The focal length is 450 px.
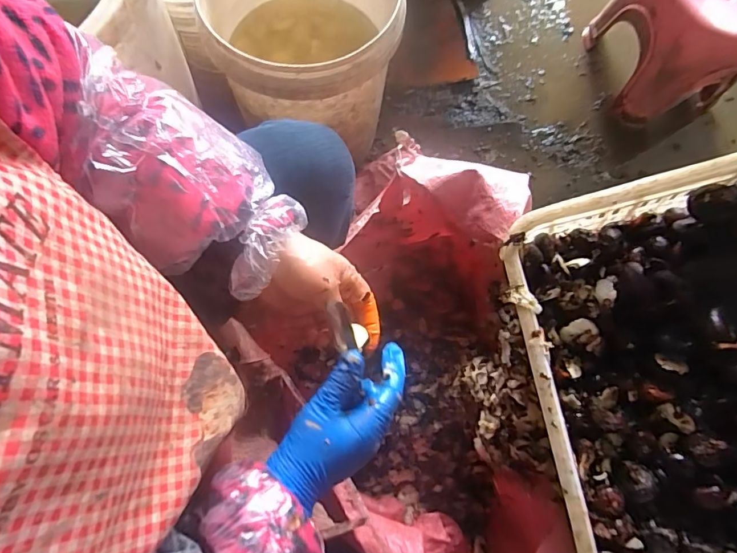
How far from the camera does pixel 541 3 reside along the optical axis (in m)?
1.10

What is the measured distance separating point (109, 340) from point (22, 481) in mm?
69

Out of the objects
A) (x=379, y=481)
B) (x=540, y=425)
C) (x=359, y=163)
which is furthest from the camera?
(x=359, y=163)

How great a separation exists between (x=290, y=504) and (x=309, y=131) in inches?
13.27

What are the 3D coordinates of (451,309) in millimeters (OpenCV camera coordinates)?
(143, 56, 792)

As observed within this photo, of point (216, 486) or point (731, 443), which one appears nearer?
point (216, 486)

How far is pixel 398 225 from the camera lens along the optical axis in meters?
0.71

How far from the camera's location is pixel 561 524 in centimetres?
54.3

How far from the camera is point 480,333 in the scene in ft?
2.22

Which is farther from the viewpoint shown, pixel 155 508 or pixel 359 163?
pixel 359 163

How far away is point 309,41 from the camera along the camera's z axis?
78.5 centimetres

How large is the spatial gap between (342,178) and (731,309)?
1.334 feet

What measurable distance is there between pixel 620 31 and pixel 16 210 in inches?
49.74

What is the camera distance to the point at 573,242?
1.698 ft

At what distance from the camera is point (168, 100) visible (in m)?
0.32

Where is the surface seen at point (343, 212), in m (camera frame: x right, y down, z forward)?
(-0.028, -0.070, 0.489)

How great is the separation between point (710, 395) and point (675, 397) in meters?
0.03

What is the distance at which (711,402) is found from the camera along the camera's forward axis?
0.47 metres

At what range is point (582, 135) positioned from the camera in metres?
1.01

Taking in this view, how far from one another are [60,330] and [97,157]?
15.6 cm

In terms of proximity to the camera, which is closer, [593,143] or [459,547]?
[459,547]

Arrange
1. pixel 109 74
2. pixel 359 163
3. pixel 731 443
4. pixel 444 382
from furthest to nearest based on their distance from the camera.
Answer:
pixel 359 163 → pixel 444 382 → pixel 731 443 → pixel 109 74

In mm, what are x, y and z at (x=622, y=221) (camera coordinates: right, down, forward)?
(292, -64, 522)
